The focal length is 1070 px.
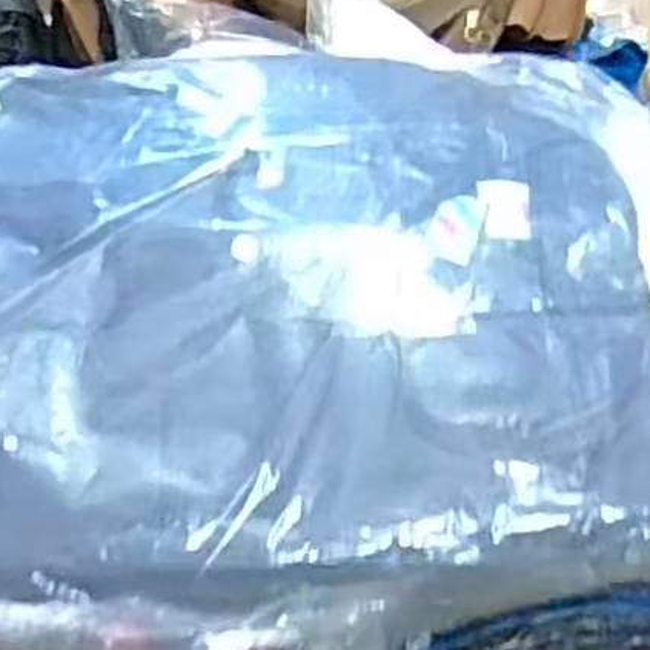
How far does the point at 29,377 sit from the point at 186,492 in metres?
0.084

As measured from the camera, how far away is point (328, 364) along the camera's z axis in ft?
1.560

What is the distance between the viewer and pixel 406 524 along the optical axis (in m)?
0.463

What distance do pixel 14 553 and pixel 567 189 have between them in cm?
31.5

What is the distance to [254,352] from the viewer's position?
0.478m

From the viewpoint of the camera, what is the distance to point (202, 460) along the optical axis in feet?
1.509

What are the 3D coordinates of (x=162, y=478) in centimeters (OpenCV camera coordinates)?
(-6.9, 6.5, 45.6)

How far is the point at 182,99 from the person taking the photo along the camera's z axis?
0.568 metres

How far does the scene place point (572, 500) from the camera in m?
0.471

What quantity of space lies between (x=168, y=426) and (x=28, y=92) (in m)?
0.228

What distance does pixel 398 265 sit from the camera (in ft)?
1.642

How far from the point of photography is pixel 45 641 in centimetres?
54.7

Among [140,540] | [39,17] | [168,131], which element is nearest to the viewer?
[140,540]

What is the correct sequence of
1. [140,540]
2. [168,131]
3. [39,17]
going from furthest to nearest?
[39,17], [168,131], [140,540]

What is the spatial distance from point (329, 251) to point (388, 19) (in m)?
0.284

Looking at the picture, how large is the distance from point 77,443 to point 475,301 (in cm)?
18.9

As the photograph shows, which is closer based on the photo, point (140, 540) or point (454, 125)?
point (140, 540)

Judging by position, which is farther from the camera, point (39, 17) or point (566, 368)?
point (39, 17)

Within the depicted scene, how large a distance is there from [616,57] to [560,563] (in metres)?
0.576

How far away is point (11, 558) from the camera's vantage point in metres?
0.440

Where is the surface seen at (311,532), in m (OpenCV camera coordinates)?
(-0.006, 0.087, 0.457)

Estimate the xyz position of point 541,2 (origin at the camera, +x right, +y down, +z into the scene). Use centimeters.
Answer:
(17.9, -26.8, 87.9)

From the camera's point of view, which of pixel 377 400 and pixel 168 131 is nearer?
pixel 377 400
